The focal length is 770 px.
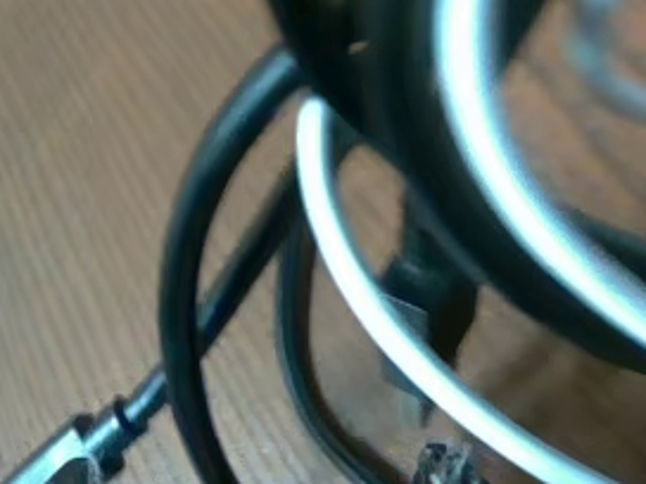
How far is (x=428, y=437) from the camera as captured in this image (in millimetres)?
140

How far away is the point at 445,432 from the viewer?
0.458 feet

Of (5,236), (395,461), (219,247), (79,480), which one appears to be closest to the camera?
(79,480)

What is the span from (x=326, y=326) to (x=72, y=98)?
0.110m

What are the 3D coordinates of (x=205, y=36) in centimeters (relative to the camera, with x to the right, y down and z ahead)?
(-3.1, -5.4, 20.0)

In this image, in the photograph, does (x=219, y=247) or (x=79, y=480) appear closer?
(x=79, y=480)

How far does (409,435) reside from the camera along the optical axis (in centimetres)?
14.2

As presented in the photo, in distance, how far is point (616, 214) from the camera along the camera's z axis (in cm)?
14.1

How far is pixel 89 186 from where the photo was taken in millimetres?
200

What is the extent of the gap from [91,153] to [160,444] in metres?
0.084

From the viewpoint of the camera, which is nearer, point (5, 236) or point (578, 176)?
point (578, 176)

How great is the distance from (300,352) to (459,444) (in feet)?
0.112

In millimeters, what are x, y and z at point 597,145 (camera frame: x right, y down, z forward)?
(49, -17, 146)

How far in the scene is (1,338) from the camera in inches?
7.68

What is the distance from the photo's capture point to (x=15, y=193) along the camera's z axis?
21.3 centimetres

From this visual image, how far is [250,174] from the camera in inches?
7.03

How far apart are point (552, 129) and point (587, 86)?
10 mm

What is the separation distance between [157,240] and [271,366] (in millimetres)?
46

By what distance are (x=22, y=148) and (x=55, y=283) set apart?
0.049 metres

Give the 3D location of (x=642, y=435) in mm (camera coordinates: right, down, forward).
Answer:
(50, 31, 127)

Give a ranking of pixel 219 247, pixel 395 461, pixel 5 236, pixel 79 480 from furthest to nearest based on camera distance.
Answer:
pixel 5 236, pixel 219 247, pixel 395 461, pixel 79 480

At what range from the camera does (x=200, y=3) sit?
20.6 centimetres
